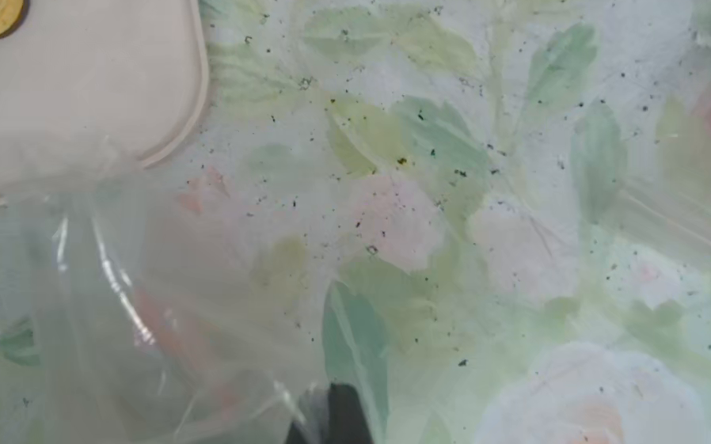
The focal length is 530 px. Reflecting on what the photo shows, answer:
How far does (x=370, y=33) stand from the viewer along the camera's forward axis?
0.229m

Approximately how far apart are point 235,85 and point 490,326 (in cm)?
14.1

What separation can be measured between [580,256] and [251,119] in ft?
0.475

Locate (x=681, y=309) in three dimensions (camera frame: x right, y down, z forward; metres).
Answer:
(0.124, 0.029, 0.219)

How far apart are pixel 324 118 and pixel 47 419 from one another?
155 millimetres

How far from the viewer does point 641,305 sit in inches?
8.63

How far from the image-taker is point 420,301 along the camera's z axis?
221 mm

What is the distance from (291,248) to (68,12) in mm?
148

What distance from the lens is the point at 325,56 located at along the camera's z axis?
0.229 m

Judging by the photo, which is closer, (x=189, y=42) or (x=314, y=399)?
(x=314, y=399)

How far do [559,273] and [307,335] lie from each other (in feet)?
0.335

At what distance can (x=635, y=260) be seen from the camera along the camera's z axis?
22.0cm

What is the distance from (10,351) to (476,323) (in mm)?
186

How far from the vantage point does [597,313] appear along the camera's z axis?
8.64 inches

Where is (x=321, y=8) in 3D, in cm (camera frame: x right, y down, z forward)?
(-1.6, -9.1, 23.0)

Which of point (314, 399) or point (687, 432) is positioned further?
point (687, 432)

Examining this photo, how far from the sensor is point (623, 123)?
0.738 feet

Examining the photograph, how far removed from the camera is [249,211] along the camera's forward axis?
0.735 feet

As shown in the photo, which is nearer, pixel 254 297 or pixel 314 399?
pixel 314 399

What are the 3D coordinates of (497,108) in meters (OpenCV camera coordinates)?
(0.060, -0.046, 0.226)

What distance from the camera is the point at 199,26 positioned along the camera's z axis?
0.225 metres
